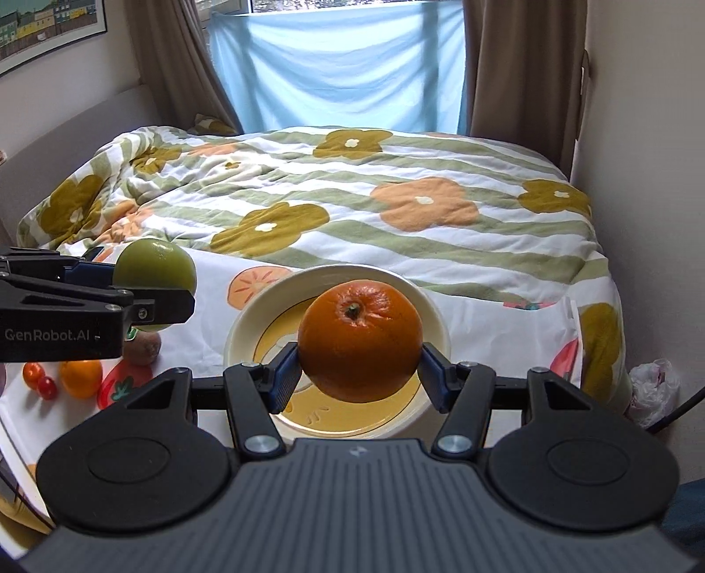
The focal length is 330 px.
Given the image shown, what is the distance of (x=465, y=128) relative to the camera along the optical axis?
4.312ft

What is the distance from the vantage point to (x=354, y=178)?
0.945m

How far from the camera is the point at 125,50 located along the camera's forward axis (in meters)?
1.130

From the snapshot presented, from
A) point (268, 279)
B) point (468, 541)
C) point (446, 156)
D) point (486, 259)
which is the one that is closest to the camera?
point (468, 541)

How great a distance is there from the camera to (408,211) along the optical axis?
795 mm

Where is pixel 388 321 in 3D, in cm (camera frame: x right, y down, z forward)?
(1.2, 1.8, 11.8)

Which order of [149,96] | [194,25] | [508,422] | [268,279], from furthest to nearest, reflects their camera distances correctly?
[149,96] > [194,25] > [268,279] > [508,422]

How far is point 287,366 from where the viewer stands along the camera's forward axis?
111 millimetres

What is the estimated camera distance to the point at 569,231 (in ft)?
2.139

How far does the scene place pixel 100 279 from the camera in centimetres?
15.4

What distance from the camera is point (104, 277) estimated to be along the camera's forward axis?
156mm

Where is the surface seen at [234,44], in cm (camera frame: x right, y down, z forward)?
(-63.0, -117.6, 130.8)

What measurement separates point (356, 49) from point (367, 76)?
0.146 m

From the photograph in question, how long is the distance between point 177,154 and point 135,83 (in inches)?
28.84

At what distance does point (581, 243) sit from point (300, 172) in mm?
842

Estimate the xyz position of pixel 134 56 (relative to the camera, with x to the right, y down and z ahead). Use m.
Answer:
(-1.236, -1.207, 1.207)

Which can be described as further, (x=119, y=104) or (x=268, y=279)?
(x=119, y=104)

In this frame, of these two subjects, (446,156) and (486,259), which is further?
(446,156)

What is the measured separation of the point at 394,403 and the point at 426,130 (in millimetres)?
1455

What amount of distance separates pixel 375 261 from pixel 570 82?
1086 millimetres

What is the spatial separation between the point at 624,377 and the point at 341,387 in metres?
0.636

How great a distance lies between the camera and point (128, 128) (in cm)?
125.0

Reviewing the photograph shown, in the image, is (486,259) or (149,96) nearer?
(486,259)
